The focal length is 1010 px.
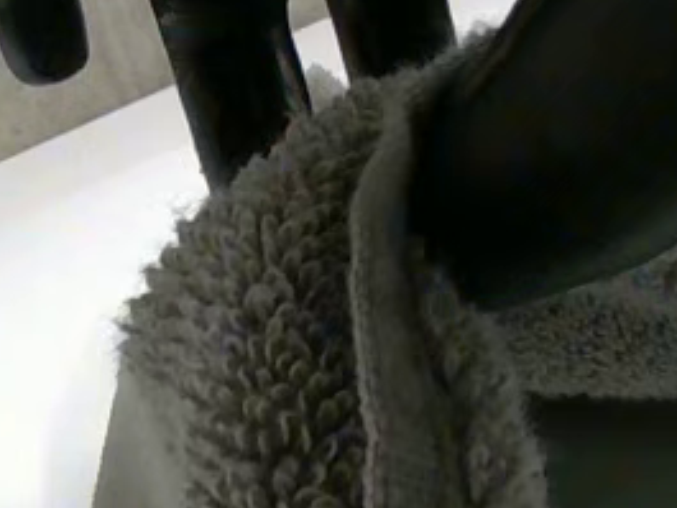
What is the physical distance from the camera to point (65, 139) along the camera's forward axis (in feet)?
2.347

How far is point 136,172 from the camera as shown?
607mm

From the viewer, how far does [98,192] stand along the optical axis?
0.593 meters

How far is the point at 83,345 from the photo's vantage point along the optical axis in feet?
1.391

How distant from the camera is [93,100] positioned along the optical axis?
0.735 metres

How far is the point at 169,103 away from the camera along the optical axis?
0.720m

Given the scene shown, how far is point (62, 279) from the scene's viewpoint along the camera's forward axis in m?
0.496
